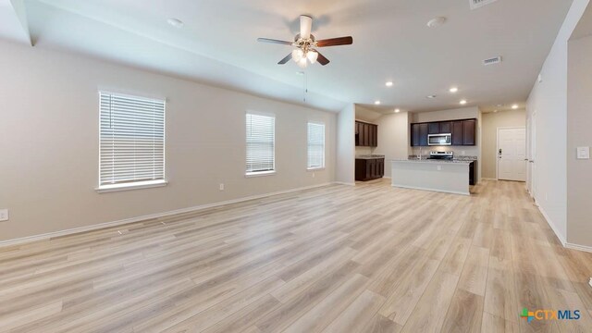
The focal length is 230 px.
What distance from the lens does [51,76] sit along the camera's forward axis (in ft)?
10.1

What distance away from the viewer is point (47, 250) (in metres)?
2.72

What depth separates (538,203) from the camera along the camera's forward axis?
4.53 meters

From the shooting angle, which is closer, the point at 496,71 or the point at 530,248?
the point at 530,248

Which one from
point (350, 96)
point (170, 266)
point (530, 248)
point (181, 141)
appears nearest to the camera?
point (170, 266)

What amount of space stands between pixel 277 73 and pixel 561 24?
4092 mm

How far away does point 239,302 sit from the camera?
1775 mm

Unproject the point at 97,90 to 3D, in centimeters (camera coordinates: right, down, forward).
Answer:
(-296, -114, 343)

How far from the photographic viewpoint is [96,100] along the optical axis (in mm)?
3436

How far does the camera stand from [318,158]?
7.63m

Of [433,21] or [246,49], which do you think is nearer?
[433,21]

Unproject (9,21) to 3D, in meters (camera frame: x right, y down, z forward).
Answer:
(-3.04, -1.54, 2.45)

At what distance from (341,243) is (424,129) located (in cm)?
783

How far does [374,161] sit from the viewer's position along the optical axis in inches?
357

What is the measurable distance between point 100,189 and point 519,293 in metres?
5.09

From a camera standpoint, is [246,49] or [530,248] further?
[246,49]

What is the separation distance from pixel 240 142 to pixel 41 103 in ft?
10.1

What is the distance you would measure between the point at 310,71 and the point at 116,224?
4.31 meters

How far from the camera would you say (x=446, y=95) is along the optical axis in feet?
21.2

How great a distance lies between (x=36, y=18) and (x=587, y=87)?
6272mm

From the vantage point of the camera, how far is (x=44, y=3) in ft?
8.20

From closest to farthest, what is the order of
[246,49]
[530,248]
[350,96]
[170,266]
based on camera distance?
[170,266], [530,248], [246,49], [350,96]

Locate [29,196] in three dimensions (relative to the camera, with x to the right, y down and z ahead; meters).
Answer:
(-3.47, 0.39, 2.99)
